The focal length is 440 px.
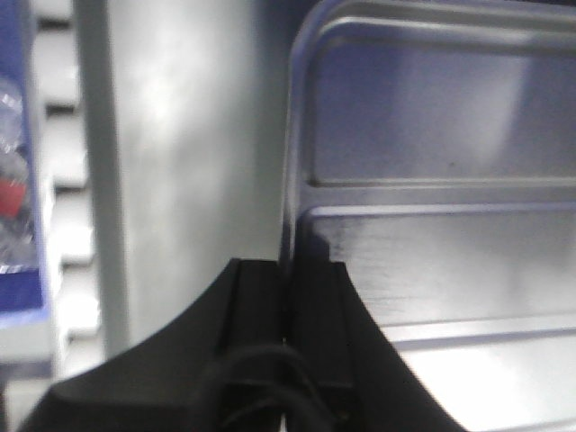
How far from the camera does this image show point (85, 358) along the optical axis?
225 millimetres

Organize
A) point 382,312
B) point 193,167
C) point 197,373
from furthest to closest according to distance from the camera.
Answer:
point 193,167 > point 382,312 > point 197,373

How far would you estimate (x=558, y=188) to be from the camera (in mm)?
139

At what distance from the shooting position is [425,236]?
13.7 cm

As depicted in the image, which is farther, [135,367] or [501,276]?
[501,276]

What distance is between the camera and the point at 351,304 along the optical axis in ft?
0.315

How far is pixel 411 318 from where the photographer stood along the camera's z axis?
146 mm

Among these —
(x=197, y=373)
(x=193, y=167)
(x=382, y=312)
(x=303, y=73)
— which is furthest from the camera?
(x=193, y=167)

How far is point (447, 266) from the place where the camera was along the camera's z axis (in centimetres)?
14.2

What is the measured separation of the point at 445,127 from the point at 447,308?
0.197 ft

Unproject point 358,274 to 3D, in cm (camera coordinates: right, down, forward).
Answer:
(2.5, 2.4, 13.5)

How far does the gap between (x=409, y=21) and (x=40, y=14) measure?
16.6cm

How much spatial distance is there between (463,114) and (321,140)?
4.2cm

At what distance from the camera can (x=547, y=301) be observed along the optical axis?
152 mm

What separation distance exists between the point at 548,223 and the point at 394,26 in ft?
0.267

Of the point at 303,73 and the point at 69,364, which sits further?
the point at 69,364

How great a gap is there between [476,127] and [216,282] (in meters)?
0.086

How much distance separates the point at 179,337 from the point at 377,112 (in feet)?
0.260

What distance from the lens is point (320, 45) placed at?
116mm

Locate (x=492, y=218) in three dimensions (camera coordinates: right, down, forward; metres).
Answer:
(0.067, 0.007, 0.139)

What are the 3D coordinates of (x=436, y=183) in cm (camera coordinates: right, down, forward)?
(4.7, -0.4, 13.2)

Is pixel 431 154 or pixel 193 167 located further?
pixel 193 167

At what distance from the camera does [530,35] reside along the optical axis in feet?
0.405
